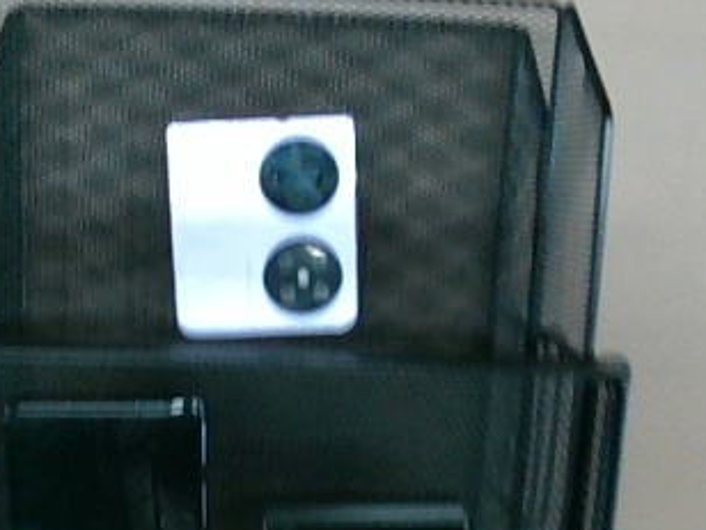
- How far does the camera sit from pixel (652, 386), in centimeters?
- roughly 48.2 centimeters
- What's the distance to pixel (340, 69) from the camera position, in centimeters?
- roughly 43.3 centimeters
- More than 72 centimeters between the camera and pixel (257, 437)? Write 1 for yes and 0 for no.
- 0
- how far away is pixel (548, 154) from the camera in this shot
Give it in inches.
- roughly 15.9 inches
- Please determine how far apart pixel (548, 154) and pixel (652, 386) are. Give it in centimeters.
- roughly 15.3 centimeters
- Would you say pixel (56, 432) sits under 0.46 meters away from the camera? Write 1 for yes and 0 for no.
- 1
